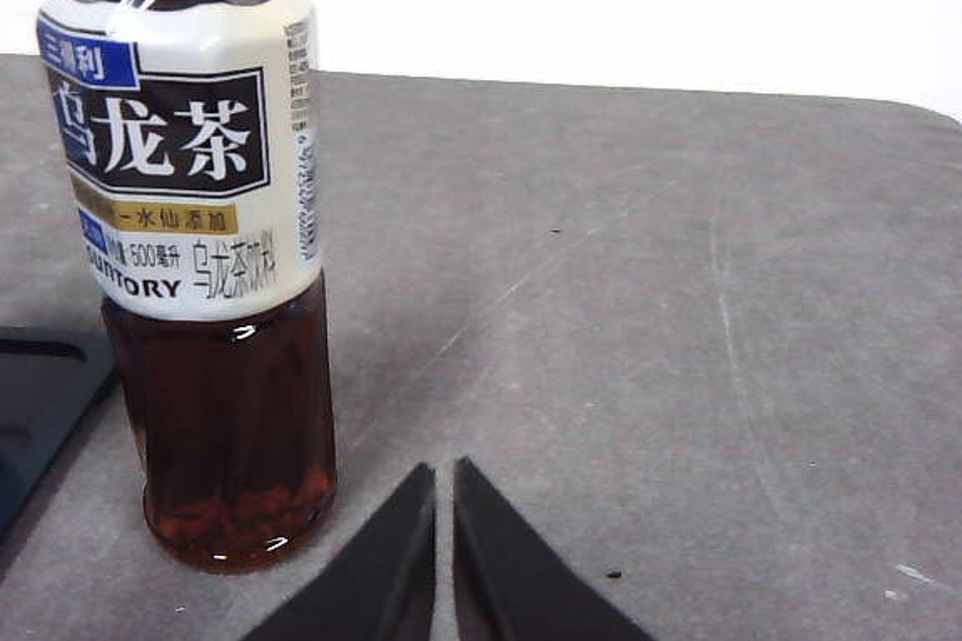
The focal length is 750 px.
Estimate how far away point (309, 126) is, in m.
0.18
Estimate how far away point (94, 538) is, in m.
0.25
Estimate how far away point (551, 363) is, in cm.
34.4
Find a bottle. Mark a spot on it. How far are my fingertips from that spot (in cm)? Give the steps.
Where the fingertips would meet: pixel (446, 486), depth ≈ 12.3 cm
Bottle: pixel (177, 34), depth ≈ 15.4 cm
Forward = object depth − fingertip depth = 15.4 − 12.3 = 3.1 cm
Right of the fingertips ≈ -5.4 cm
Down from the fingertips ≈ -8.5 cm
Distance = √(forward² + right² + down²) = √(3.1² + (-5.4)² + (-8.5)²) = 10.5 cm
